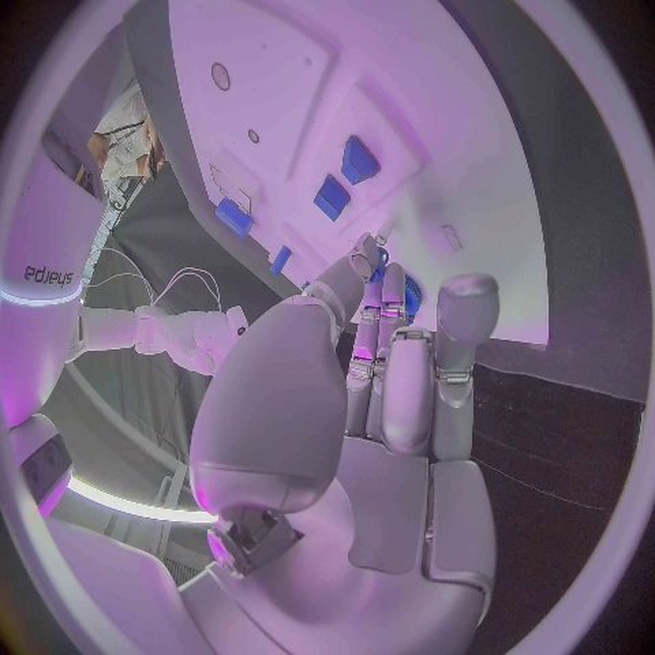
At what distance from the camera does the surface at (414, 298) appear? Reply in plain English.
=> The depth of the surface at (414, 298) is 17.2 centimeters.
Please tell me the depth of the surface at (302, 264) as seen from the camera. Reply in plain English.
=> Relative to the camera, the surface at (302, 264) sits at a depth of 28.4 centimeters.
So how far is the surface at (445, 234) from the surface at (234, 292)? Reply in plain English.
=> The segment joining the surface at (445, 234) and the surface at (234, 292) has a length of 116.3 centimeters.
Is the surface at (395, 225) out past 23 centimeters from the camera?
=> No.
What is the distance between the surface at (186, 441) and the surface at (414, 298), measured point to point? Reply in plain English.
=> The Euclidean distance from the surface at (186, 441) to the surface at (414, 298) measures 140.3 centimeters.
